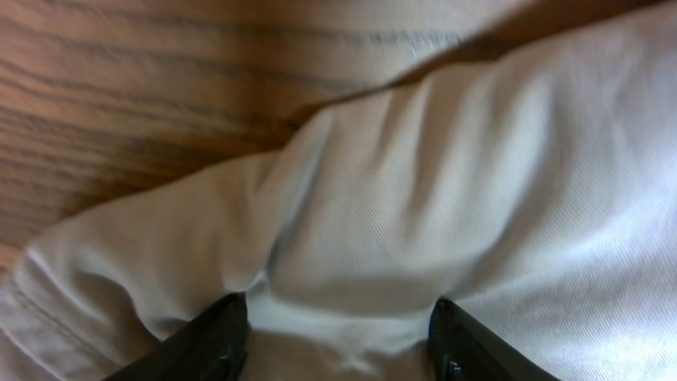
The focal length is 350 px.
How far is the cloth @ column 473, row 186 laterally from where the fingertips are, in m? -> right: 0.033 meters
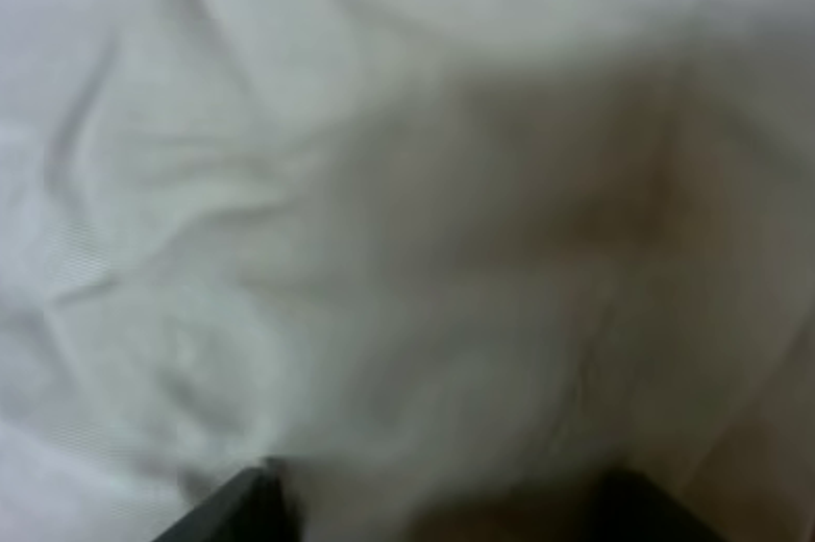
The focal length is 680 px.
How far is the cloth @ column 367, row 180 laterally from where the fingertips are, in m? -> left: 0.011 meters
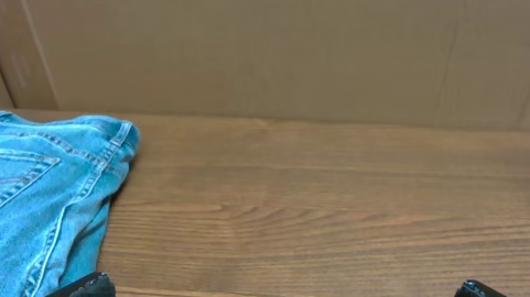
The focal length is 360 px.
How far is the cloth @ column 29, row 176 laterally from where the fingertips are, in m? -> left: 0.246 meters
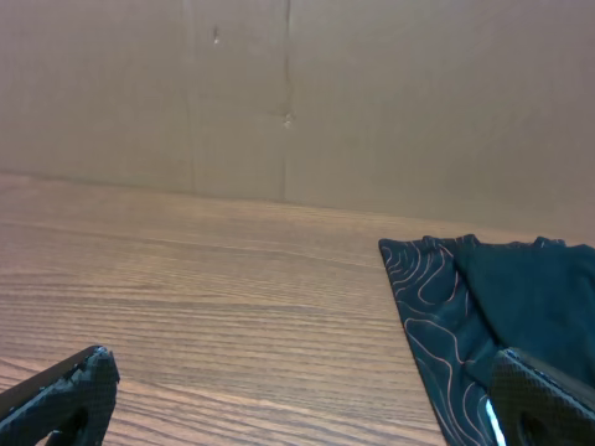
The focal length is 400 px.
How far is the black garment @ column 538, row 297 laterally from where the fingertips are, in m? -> right: 0.219 meters
